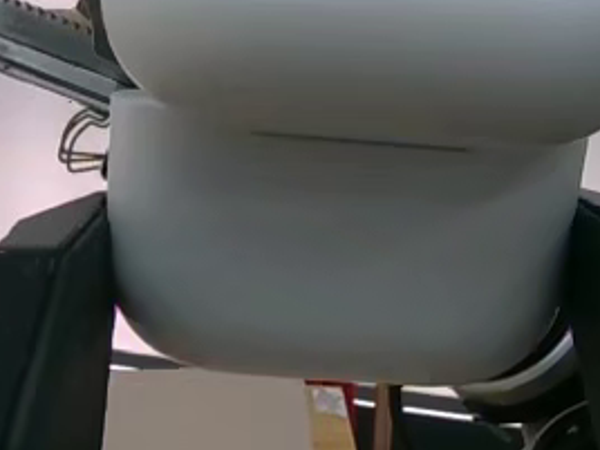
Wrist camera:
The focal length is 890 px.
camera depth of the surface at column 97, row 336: 9.1 centimetres
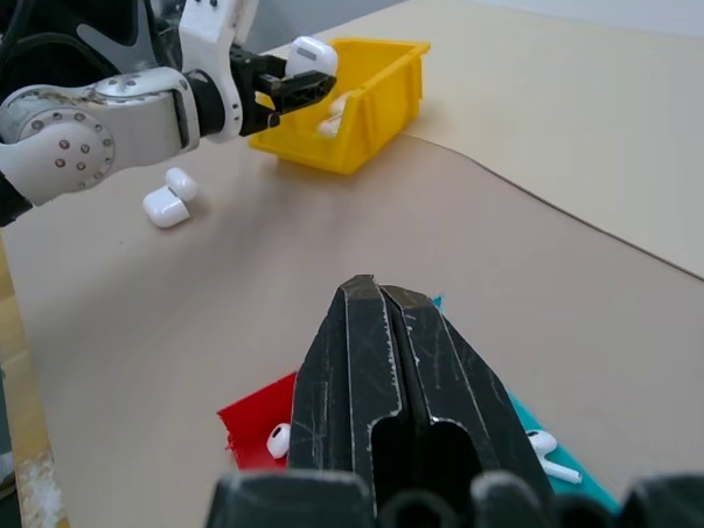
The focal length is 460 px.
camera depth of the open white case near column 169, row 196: 41.7 centimetres
